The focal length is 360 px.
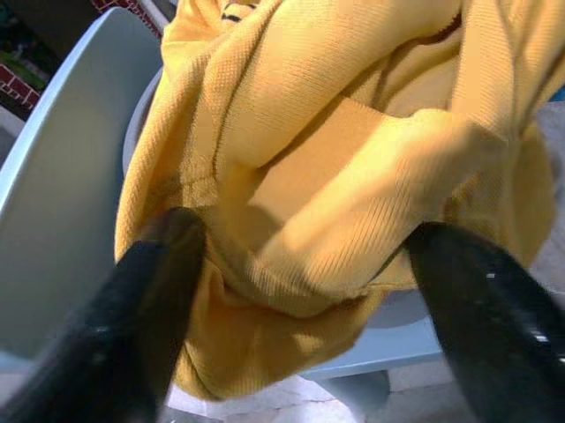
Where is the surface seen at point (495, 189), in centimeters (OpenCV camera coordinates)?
(6.6, -0.6, 11.0)

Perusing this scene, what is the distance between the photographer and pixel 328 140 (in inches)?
4.69

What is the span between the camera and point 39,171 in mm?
252

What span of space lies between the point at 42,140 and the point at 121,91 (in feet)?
0.406

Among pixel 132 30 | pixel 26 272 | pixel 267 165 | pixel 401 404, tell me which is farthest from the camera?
pixel 401 404

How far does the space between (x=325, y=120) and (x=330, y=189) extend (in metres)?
0.027

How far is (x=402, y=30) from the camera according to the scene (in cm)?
11.4

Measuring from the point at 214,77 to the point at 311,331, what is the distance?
0.276 ft

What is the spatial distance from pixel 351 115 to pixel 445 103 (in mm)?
31

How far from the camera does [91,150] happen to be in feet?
0.987

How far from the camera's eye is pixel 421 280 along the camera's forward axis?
0.305 feet

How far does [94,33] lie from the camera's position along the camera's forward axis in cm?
36.1

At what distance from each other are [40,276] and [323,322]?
0.200 meters

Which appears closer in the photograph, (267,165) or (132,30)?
(267,165)

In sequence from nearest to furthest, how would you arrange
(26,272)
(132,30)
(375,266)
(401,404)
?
(375,266)
(26,272)
(132,30)
(401,404)

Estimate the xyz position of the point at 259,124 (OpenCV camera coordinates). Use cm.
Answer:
(-0.7, -2.7, 11.3)

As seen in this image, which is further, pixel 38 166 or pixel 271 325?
pixel 38 166

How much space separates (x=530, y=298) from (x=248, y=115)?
86 mm

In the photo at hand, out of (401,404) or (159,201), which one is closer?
(159,201)

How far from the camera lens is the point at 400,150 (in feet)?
0.308

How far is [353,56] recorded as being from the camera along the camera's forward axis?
112mm

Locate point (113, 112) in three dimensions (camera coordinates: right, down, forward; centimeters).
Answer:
(-16.3, -9.4, 34.2)

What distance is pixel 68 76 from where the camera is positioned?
309 mm
